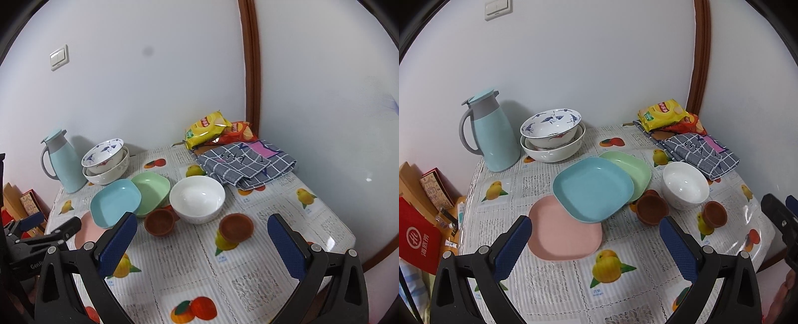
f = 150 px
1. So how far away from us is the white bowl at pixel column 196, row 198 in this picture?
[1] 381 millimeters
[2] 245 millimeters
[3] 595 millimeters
[1] 381 millimeters
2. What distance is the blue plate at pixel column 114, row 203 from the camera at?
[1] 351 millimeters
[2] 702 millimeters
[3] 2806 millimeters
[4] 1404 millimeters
[1] 351 millimeters
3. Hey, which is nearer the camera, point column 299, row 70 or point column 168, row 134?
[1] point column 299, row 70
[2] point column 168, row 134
[1] point column 299, row 70
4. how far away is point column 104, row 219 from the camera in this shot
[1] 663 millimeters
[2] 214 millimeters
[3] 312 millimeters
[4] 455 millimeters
[3] 312 millimeters
